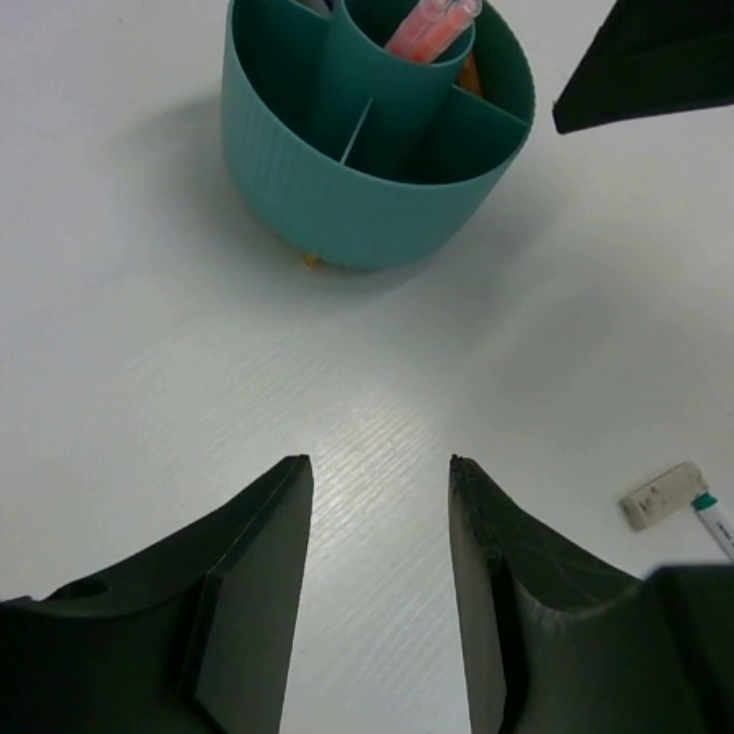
Question: Moving the gripper 2.4 in ahead, are its fingertips carried past the teal-ended white pen located at 708,507?
Answer: no

Question: For the gripper to distance itself from the teal-ended white pen located at 708,507, does it need to move left or right?
Answer: left

